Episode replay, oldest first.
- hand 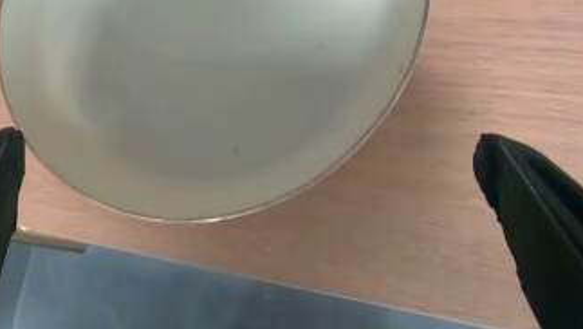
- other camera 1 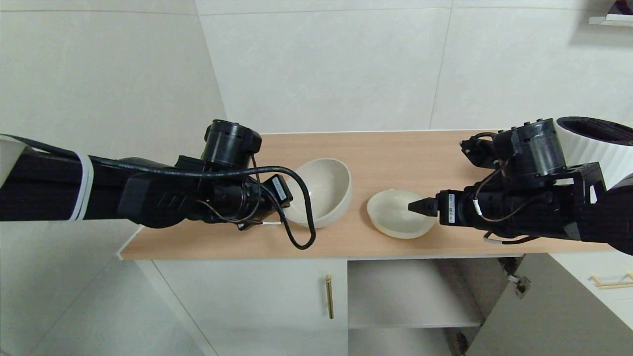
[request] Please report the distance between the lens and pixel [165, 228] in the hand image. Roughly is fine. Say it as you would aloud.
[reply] Twenty centimetres.
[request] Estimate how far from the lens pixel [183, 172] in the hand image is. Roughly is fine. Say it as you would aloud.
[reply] Twenty-one centimetres.
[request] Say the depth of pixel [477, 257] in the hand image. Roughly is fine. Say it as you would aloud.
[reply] Nineteen centimetres.
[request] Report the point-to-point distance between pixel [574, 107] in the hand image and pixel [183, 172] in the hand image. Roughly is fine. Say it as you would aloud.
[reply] Thirteen centimetres.
